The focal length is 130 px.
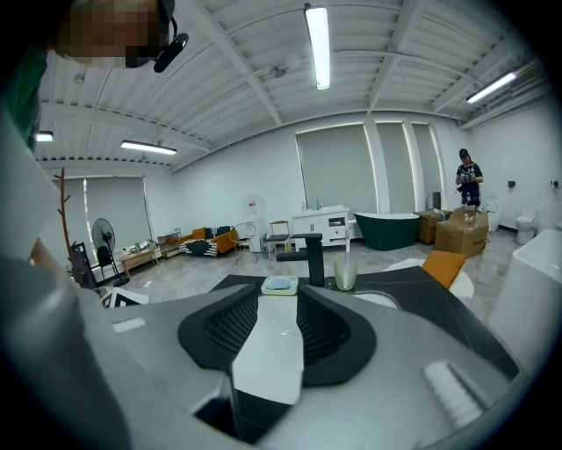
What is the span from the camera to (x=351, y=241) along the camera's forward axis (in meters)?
2.582

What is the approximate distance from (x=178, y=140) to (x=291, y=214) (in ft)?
9.402

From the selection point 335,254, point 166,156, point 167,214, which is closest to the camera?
point 335,254

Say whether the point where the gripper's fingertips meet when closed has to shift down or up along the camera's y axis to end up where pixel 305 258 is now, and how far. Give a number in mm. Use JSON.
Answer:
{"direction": "down", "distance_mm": 71}

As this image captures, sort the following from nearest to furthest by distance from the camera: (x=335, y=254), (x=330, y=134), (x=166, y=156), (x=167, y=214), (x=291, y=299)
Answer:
(x=291, y=299)
(x=335, y=254)
(x=330, y=134)
(x=166, y=156)
(x=167, y=214)

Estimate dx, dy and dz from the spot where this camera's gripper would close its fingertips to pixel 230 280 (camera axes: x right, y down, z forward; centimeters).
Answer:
(-19.1, 20.8, 41.2)

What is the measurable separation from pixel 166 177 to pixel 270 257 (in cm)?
405.2

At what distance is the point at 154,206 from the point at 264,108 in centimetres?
388.2

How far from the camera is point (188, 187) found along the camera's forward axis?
3553 millimetres

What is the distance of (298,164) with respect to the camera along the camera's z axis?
8.900ft

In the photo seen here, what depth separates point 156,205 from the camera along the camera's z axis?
10.169 ft

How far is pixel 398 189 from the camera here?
7.322 feet

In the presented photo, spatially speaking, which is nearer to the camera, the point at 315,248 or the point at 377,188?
the point at 315,248

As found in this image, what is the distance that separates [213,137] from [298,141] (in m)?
1.994

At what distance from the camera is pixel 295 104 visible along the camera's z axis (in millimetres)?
2039

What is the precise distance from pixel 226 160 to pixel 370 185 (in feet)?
11.311

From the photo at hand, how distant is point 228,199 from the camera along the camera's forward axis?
3244 millimetres

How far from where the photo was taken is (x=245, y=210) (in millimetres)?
2958

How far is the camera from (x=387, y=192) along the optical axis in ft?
7.393

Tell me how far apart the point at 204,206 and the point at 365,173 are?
13.585 feet

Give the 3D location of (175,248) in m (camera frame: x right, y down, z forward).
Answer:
(-2.953, 0.833, 3.249)

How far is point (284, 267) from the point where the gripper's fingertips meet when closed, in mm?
2096

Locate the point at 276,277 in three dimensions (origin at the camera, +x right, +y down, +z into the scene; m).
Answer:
(-0.003, 0.209, 0.458)

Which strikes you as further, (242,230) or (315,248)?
(242,230)

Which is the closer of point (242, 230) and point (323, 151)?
point (323, 151)

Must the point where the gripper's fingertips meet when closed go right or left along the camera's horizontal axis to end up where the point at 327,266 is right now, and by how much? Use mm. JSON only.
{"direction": "right", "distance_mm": 778}

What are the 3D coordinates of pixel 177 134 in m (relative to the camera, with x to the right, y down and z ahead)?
(-2.011, -1.739, 2.029)
